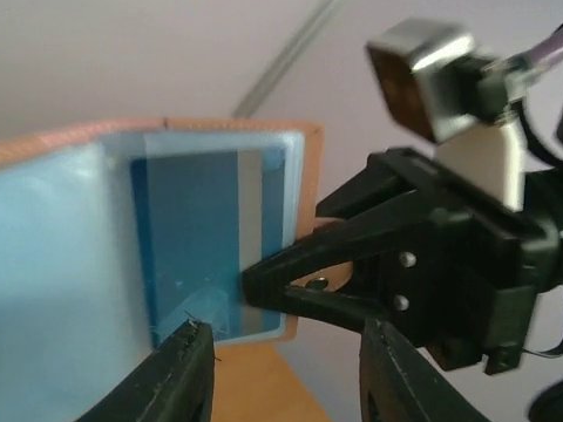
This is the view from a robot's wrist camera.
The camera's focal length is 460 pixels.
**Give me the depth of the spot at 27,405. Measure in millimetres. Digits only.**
149

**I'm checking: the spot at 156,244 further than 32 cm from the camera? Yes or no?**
No

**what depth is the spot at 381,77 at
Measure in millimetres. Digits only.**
185

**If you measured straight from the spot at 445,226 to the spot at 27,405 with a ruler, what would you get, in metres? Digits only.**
0.152

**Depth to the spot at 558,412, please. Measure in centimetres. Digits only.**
40.4

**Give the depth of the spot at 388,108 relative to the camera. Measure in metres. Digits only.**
0.194

